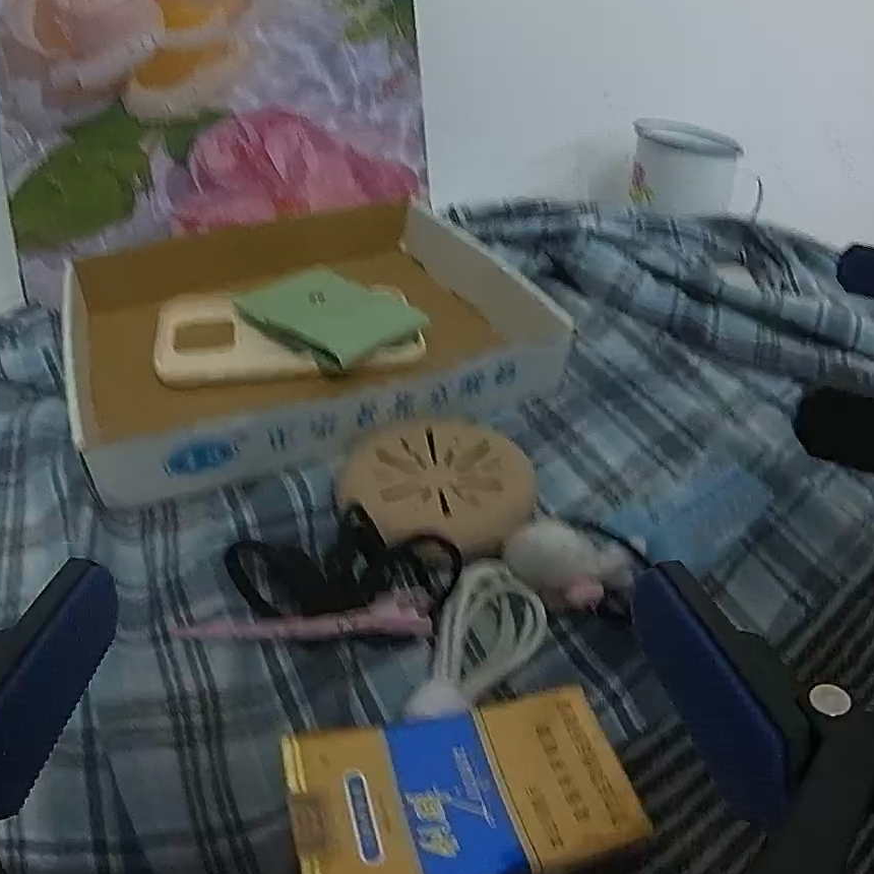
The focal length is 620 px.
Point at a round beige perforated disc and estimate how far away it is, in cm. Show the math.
Pixel: (438, 489)
Edges: (340, 469), (538, 498)
Size in pixels = √((538 - 340)² + (498 - 469)²) = 200 px
Real size ≈ 8.0 cm
Depth = focal length · real size / size in pixels = 620 · 8.0 / 200 = 24.8 cm
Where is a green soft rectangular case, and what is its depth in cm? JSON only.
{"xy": [331, 321], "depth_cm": 33.3}
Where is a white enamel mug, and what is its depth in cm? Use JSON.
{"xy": [687, 164], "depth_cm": 45.9}
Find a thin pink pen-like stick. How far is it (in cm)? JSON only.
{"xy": [316, 626], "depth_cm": 18.7}
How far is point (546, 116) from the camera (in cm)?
53.3
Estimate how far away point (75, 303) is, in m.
0.32
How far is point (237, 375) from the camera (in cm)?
31.8
